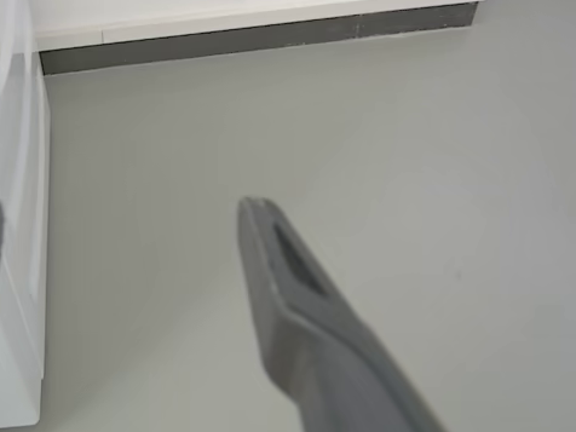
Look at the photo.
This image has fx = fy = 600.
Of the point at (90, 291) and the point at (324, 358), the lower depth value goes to the point at (324, 358).
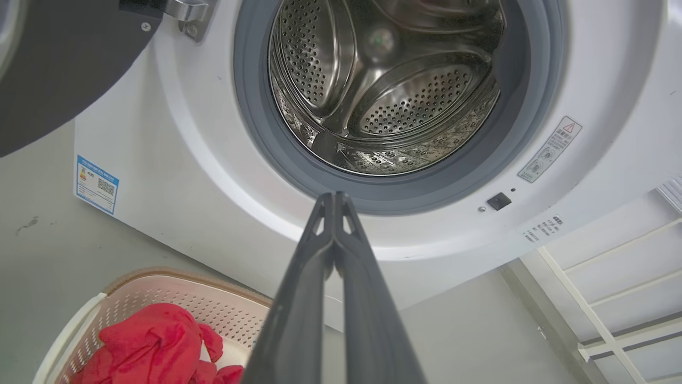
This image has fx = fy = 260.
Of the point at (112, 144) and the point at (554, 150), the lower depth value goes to the point at (554, 150).
